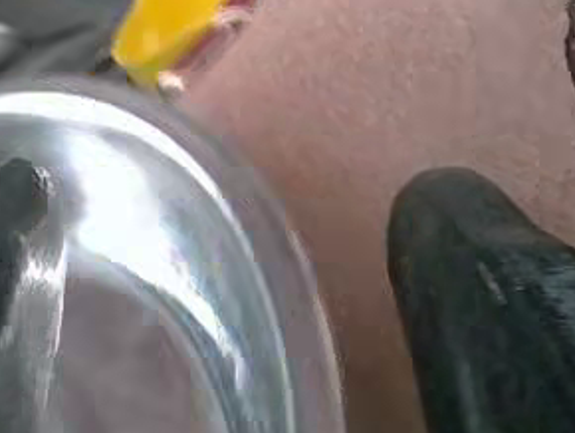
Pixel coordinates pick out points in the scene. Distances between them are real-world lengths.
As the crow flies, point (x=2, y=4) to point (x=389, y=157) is 47 cm.
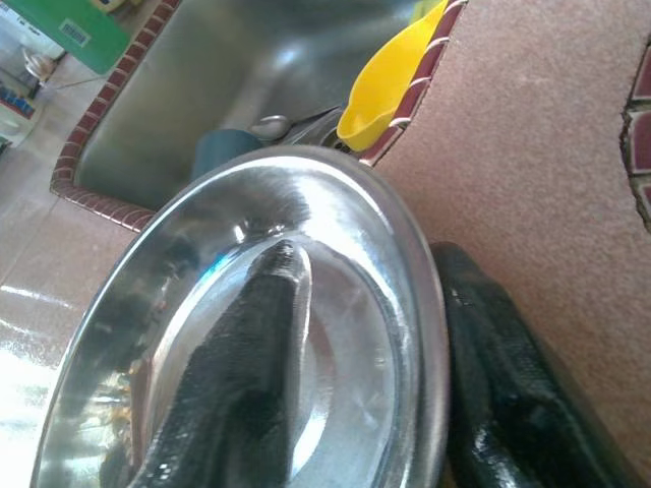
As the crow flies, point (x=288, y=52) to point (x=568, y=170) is 49 cm.
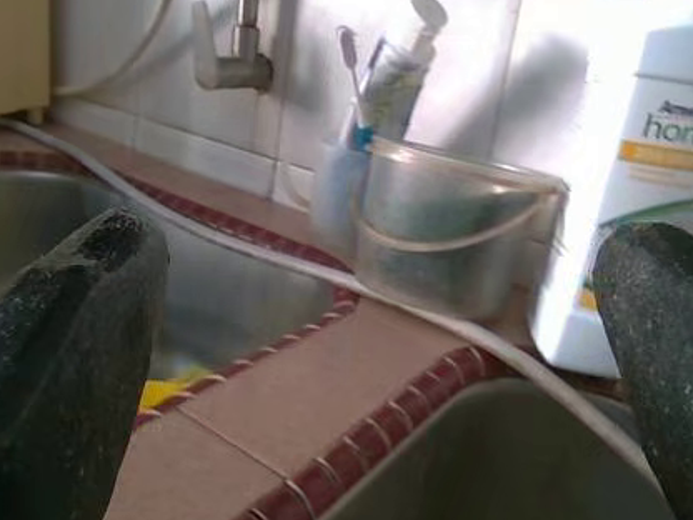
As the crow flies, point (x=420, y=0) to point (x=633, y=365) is 36 cm.
